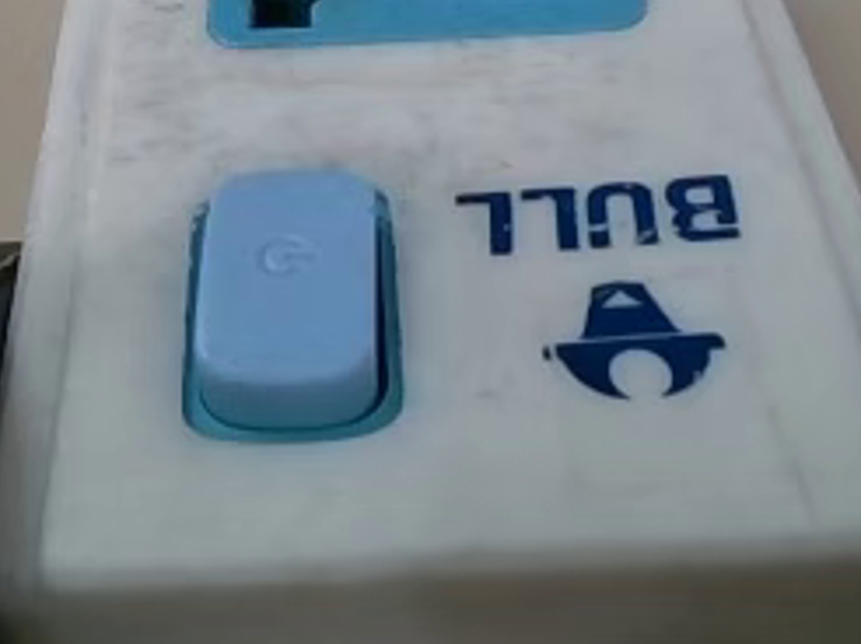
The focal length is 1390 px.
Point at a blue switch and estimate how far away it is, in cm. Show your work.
Location: (285, 299)
Edge pixels: (190, 304), (393, 304)
Span in pixels = 393 - 190 = 203 px
True span ≈ 1.2 cm
Distance = focal length * true span / span in pixels = 1390 * 1.2 / 203 = 8.2 cm
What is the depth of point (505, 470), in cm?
7.3
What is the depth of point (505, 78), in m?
0.095
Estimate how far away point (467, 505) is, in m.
0.072
